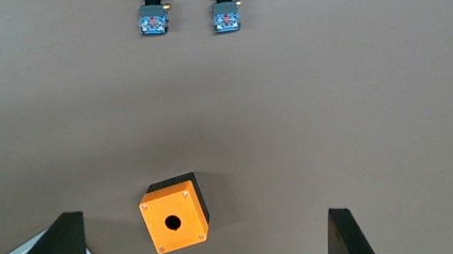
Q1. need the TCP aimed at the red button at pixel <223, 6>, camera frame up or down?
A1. Up

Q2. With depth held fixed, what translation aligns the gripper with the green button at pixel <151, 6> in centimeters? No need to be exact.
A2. 10cm left, then 9cm up

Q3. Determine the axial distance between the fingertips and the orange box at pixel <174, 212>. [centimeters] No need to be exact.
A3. 38cm

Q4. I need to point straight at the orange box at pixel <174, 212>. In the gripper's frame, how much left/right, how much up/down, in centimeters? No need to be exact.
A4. 7cm left, then 18cm down

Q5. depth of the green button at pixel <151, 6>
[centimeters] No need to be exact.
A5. 55cm

